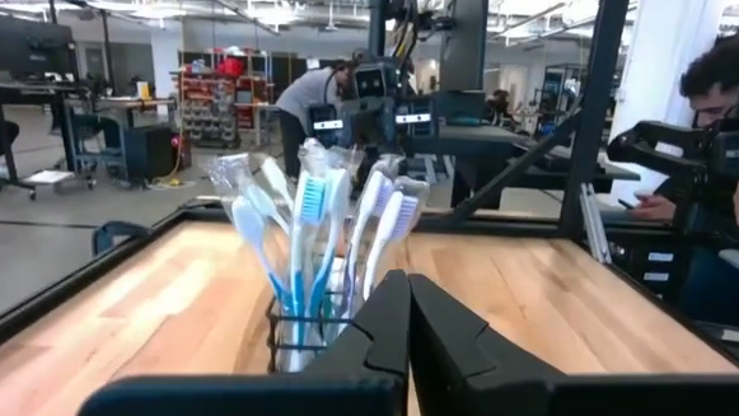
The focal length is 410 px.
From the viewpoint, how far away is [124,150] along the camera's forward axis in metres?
3.276

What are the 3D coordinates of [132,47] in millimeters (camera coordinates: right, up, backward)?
(-2321, 1570, -4030)

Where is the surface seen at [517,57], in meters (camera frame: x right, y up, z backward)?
(1.428, 1.452, -4.007)

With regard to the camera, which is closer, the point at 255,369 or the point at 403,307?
the point at 403,307

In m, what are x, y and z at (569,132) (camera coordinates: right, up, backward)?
(0.341, 0.128, -0.704)

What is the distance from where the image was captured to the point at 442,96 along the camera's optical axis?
127.9cm

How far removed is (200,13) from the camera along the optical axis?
4.104m

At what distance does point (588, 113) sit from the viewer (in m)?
0.683

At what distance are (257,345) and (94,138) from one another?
3.782 metres

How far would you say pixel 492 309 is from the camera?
48.7 cm

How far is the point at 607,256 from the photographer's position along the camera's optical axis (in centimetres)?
64.4

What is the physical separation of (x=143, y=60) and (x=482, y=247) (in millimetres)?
4441

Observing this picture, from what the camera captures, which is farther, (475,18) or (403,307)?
(475,18)

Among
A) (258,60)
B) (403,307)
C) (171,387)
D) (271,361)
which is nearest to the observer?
(171,387)

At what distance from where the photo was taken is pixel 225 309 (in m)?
0.451

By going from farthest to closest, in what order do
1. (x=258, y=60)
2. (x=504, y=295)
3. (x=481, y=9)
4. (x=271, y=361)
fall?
(x=258, y=60)
(x=481, y=9)
(x=504, y=295)
(x=271, y=361)

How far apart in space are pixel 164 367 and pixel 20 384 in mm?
106

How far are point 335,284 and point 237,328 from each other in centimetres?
19.6

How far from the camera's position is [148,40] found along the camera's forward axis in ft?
13.330

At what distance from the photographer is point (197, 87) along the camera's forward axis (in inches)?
158.09

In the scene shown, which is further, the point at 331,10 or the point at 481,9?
the point at 331,10

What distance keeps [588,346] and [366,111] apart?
0.386 metres

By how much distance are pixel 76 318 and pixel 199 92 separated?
159.86 inches
